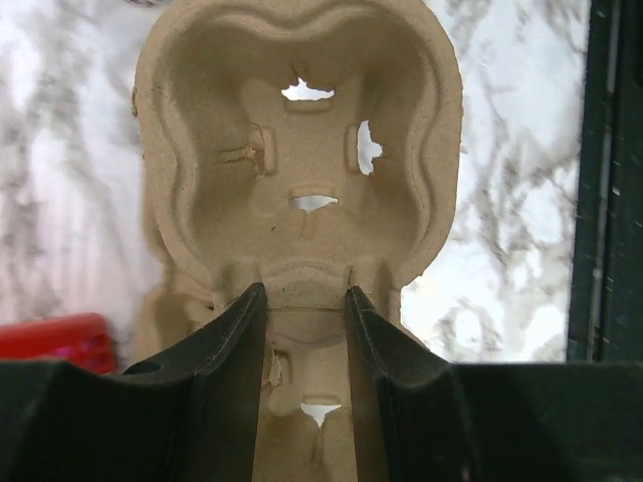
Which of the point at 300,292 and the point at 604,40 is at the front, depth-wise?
The point at 300,292
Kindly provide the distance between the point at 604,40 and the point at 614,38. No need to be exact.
1 centimeter
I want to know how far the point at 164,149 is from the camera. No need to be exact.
13 centimeters
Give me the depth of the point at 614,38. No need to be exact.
36 centimeters
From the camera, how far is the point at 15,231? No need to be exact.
34 centimeters
